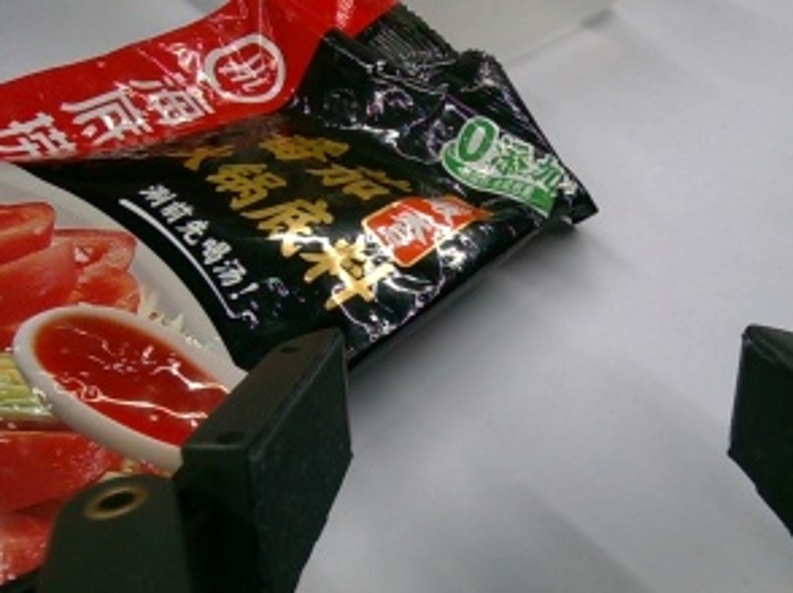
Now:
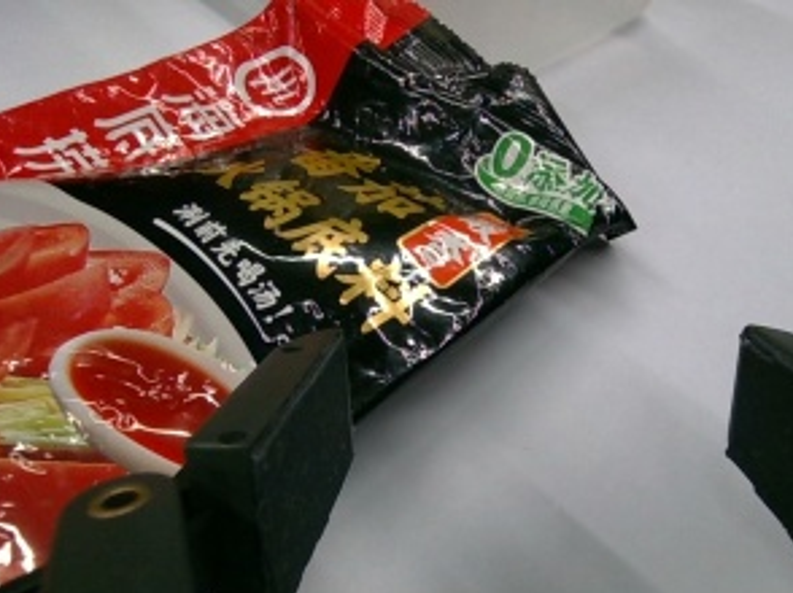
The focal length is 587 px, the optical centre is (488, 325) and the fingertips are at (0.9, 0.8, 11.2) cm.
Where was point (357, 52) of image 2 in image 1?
[326, 40]
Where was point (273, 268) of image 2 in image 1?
[239, 246]
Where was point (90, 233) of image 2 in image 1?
[55, 212]
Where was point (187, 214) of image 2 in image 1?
[153, 195]
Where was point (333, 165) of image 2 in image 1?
[300, 150]
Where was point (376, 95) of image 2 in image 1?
[344, 82]
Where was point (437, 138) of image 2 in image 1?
[404, 124]
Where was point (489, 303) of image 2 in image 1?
[451, 281]
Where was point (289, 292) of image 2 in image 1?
[255, 270]
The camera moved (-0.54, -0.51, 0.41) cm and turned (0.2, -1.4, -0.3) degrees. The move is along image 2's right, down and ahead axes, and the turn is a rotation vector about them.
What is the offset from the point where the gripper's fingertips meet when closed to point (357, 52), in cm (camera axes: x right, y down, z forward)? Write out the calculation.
Match in image 1: (326, 40)
Lens distortion: small
Corrected for the turn = (326, 40) rotated by (-0.2, 1.4, 0.3) degrees = (343, 44)
Shift in x = 343 - 357 = -14 px
Pixels from centre = 343 - 488 = -145 px
Depth = (focal length × move right - pixels from centre × move ahead) / shift = (587 × (-0.54) - (-145) × 0.41) / (-14) = (-316.98 - (-59.45)) / (-14) = -257.53 / (-14) = 18.4 cm
Right of the camera = (x - centre x) × depth / focal length = (357 - 488) × 18.4 / 587 = -4.1 cm
Down from the camera = (y - centre y) × depth / focal length = (52 - 325) × 18.4 / 587 = -8.6 cm
From the fingertips = (right, down, depth) - fingertips = (-4.1, -8.6, 18.4) - (0.9, 0.8, 11.2) = (-5.0, -9.4, 7.2) cm
Between the fingers? no
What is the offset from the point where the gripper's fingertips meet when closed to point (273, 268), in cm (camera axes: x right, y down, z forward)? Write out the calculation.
Match in image 1: (239, 246)
Lens distortion: small
Corrected for the turn = (239, 246) rotated by (-0.2, 1.4, 0.3) degrees = (256, 248)
Shift in y = 248 - 268 = -20 px
Pixels from centre = 248 - 325 = -77 px
Depth = (focal length × move down - pixels from centre × move ahead) / shift = (587 × (-0.51) - (-77) × 0.41) / (-20) = (-299.37 - (-31.57)) / (-20) = -267.8 / (-20) = 13.4 cm
Right of the camera = (x - centre x) × depth / focal length = (273 - 488) × 13.4 / 587 = -4.9 cm
Down from the camera = (y - centre y) × depth / focal length = (268 - 325) × 13.4 / 587 = -1.3 cm
From the fingertips = (right, down, depth) - fingertips = (-4.9, -1.3, 13.4) - (0.9, 0.8, 11.2) = (-5.8, -2.1, 2.2) cm
Between the fingers? no
